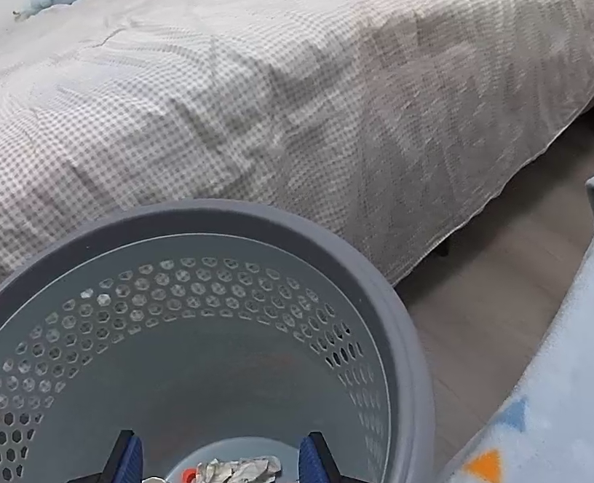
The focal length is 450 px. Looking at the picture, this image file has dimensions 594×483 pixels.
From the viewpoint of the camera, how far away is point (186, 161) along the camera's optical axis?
35.7cm

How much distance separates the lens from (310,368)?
28.1cm

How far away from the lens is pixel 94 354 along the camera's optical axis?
0.948 ft

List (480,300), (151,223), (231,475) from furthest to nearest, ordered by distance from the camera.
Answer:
(480,300) > (231,475) > (151,223)

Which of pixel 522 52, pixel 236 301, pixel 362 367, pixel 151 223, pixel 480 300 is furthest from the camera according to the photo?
pixel 480 300

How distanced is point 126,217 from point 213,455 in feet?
0.854

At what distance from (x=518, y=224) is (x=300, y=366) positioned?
77.0 cm

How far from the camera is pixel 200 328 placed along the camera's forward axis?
309 mm

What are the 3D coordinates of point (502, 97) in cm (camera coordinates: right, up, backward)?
(32.1, 23.3, -62.0)

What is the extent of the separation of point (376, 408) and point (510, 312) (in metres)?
0.634

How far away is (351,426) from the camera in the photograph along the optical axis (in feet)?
0.805

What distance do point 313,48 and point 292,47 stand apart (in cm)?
2.1

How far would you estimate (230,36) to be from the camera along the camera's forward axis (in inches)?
15.35

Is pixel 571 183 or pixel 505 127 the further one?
pixel 571 183

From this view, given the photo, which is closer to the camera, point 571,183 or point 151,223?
point 151,223

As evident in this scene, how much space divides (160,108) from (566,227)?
881mm

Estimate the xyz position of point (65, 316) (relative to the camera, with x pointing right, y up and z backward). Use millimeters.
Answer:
(-153, -46, -265)

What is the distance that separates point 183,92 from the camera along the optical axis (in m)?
0.347

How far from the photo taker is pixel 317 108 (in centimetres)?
42.3

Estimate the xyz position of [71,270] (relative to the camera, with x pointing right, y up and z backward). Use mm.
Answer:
(-141, -15, -257)

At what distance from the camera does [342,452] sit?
25.6 cm

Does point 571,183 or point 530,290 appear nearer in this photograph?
point 530,290

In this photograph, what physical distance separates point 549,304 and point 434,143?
15.77 inches
